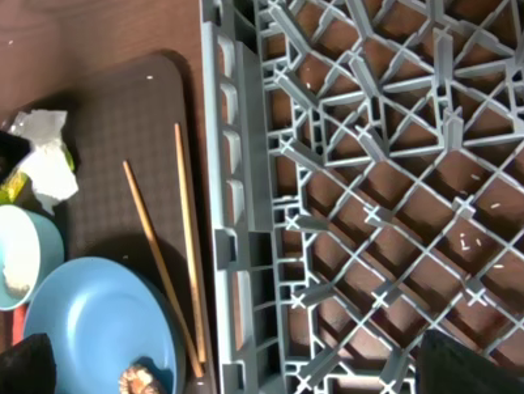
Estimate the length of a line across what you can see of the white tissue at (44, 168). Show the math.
Physical span ≈ 12.3 cm
Endpoints: (35, 110), (52, 213)
Span in the image = √((52 − 35)² + (213 − 110)²) = 104 px
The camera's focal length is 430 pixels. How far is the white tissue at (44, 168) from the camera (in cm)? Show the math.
Distance from the camera = focal length × physical span / span in the image = 430 × 12.3 / 104 = 50.9 cm
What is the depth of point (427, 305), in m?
0.329
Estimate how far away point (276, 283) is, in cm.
36.9
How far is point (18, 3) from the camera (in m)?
0.579
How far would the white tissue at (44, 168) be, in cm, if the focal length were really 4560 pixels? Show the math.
Distance from the camera = focal length × physical span / span in the image = 4560 × 12.3 / 104 = 539.3 cm
